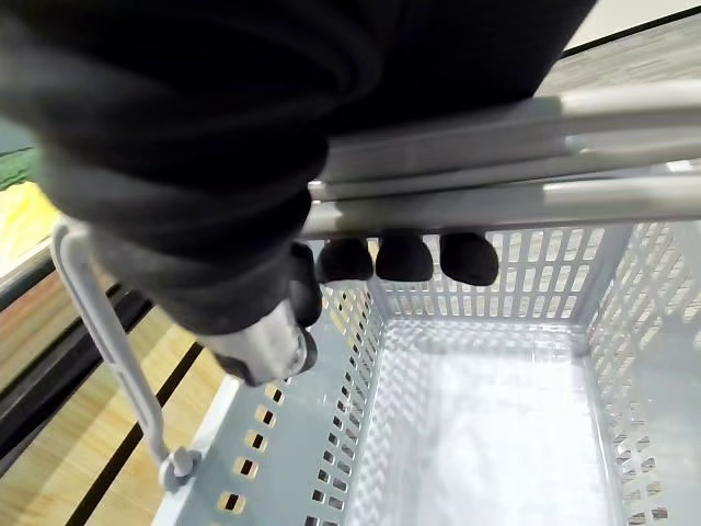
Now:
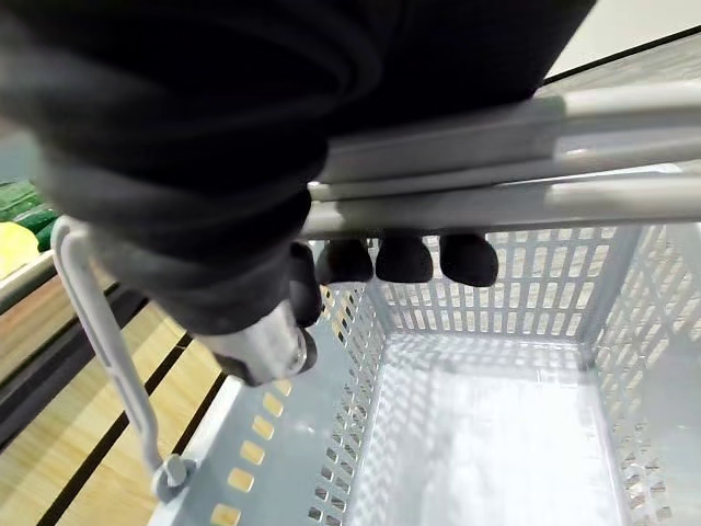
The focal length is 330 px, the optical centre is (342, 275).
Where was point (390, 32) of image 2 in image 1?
on the gripper
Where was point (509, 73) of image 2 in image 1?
on the gripper
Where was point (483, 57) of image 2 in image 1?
on the gripper
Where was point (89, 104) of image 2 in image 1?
on the gripper
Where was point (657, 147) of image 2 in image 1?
on the gripper
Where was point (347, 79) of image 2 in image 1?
on the gripper
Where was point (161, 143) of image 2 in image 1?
on the gripper
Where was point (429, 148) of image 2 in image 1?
on the gripper
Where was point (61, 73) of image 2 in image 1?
on the gripper
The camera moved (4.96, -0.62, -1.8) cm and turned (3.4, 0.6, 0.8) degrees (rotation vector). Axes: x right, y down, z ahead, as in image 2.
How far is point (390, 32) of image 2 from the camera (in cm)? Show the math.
In image 1: it moves with the camera, so can't triangulate
Depth ~ 5.3 cm
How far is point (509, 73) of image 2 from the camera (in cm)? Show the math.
In image 1: it moves with the camera, so can't triangulate
Depth ~ 6.5 cm
